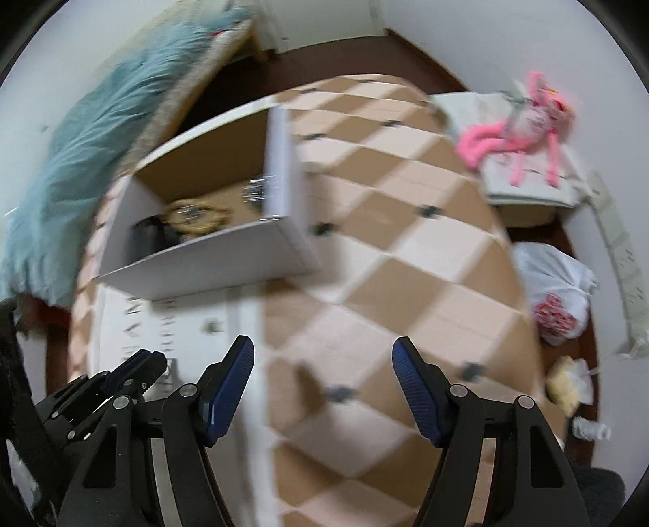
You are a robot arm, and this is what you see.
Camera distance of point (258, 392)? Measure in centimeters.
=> About 16 cm
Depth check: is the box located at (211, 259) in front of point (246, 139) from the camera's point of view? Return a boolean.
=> True
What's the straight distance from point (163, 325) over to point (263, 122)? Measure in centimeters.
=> About 20 cm
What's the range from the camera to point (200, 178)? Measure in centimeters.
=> About 22 cm
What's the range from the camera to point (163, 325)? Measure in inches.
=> About 8 in
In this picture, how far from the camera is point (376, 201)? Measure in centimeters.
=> About 19 cm
